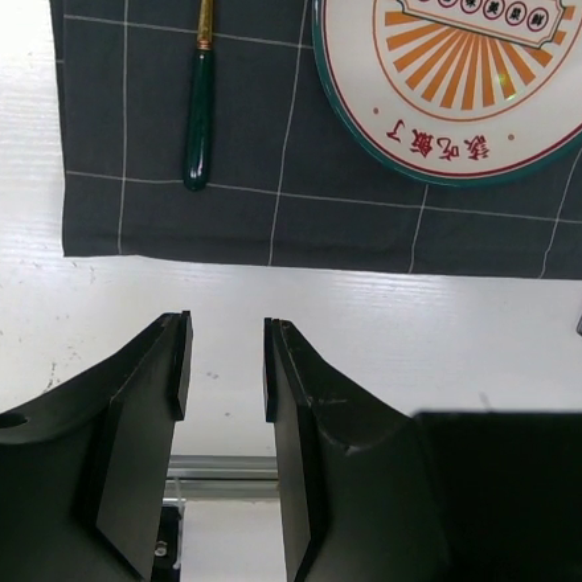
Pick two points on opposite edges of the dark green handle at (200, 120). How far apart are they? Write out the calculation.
Real span ≈ 8.2 cm
Opposite edges: (194, 191), (207, 50)
Apparent span = √((207 − 194)² + (191 − 50)²) = 142 px
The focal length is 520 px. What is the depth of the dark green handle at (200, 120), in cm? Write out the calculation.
Distance from the camera = focal length × real span / apparent span = 520 × 8.2 / 142 = 30.0 cm
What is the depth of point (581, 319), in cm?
39.9
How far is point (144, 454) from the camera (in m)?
0.103
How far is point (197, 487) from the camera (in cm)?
45.0
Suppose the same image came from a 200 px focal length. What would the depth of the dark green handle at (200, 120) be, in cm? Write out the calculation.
Distance from the camera = focal length × real span / apparent span = 200 × 8.2 / 142 = 11.5 cm
